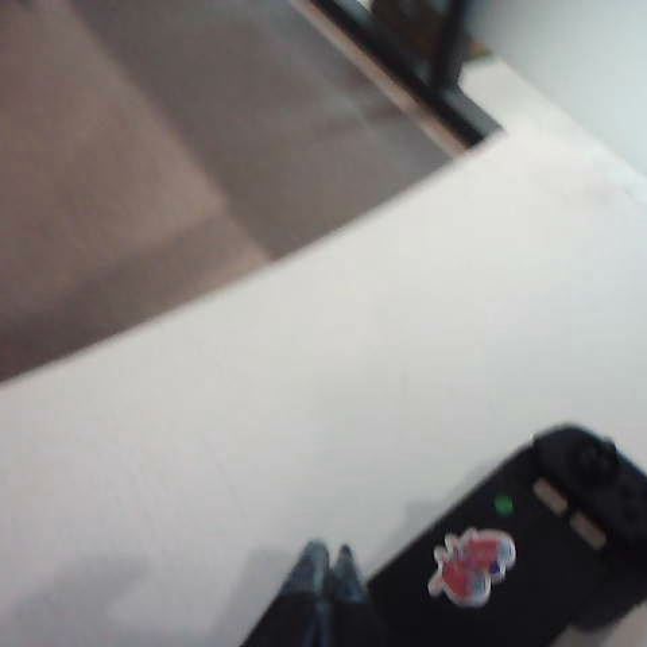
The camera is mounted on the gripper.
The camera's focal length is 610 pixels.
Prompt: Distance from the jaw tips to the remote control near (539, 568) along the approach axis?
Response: Approximately 6.1 in.

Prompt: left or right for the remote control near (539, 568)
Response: Right.

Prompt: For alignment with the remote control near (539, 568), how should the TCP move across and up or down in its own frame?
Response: Right by 3.4 in, down by 7.4 in.

